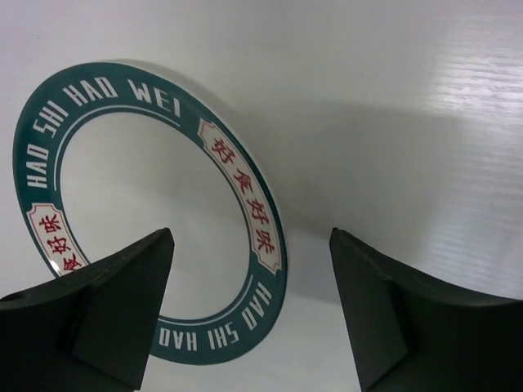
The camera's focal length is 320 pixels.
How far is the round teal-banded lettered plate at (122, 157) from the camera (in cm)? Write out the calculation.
Physical size ~ 17.2 cm
Edges: (27, 103), (278, 312)
Size in the image = sqrt((278 - 27)**2 + (312 - 103)**2) = 327 px
Depth = focal length * physical size / size in the image = 320 * 17.2 / 327 = 16.8 cm
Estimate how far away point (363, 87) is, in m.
0.117
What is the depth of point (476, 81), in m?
0.104
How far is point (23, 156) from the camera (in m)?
0.188
